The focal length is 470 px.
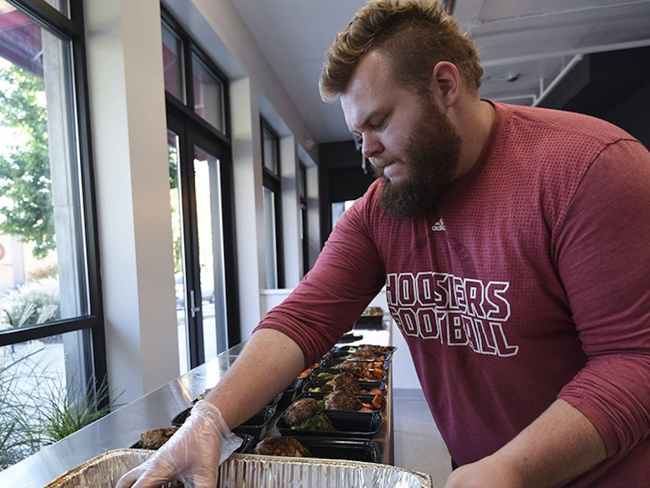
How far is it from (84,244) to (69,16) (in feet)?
3.26

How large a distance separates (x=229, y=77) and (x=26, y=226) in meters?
2.39

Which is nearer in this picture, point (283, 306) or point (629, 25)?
point (283, 306)

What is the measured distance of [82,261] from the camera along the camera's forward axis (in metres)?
1.98

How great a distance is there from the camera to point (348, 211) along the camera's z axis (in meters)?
1.07

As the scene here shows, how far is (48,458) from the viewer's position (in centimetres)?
92

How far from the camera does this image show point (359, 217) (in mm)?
1037

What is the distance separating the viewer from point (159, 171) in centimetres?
214

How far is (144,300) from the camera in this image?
79.1 inches

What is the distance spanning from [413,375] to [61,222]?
9.37ft

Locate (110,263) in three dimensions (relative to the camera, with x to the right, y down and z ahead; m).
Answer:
(-0.95, 0.09, 1.99)

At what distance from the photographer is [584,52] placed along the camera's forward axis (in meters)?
3.90

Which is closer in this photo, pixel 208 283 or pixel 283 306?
pixel 283 306

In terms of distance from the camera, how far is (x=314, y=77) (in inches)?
189

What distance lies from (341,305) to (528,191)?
0.43m

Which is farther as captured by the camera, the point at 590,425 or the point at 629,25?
the point at 629,25

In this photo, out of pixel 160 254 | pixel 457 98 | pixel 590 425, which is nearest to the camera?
pixel 590 425

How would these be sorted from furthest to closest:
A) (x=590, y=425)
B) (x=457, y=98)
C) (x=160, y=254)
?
1. (x=160, y=254)
2. (x=457, y=98)
3. (x=590, y=425)

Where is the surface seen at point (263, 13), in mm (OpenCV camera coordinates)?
(-463, -1722, 3470)

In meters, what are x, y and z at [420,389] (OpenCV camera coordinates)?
(0.76, 1.17, 3.86)

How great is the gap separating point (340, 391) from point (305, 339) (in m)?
0.31

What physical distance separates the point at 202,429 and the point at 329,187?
7.39 meters

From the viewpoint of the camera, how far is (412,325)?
0.95 meters
